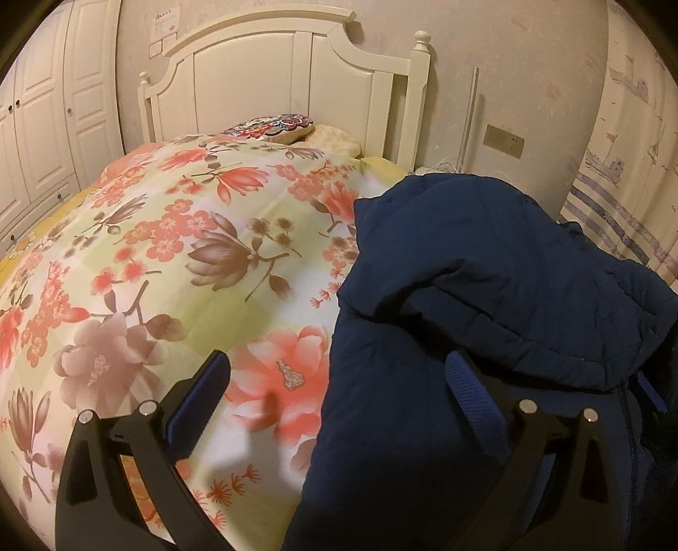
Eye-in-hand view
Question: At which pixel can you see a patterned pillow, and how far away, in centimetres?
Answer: 276,125, 69.0 centimeters

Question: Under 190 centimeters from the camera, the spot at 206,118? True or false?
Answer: True

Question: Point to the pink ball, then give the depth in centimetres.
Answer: Pink ball not visible

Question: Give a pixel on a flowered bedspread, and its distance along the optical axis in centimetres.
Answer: 170,254, 15.7 centimeters

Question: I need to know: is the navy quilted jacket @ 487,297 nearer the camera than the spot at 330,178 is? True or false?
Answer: True

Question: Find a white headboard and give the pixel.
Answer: 297,76

